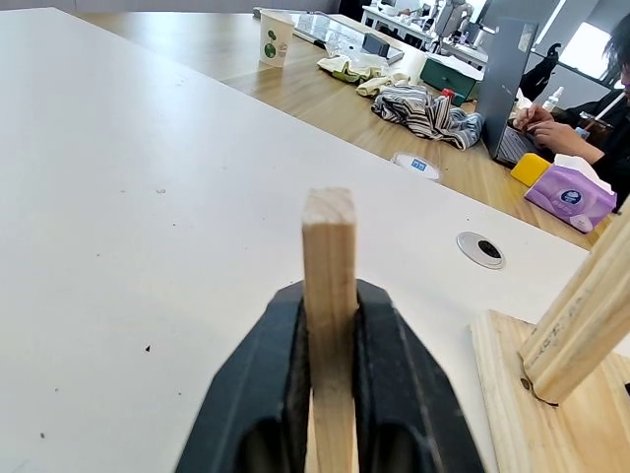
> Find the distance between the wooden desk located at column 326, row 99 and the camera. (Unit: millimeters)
It's about 575 mm away.
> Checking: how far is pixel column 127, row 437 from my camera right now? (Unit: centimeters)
Maybe 13.4 cm.
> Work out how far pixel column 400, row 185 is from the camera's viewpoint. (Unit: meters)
Roughly 0.378 m.
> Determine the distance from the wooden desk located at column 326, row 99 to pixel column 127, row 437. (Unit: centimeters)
Around 59.5 cm.
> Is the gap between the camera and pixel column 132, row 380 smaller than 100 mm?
no
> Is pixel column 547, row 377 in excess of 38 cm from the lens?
no
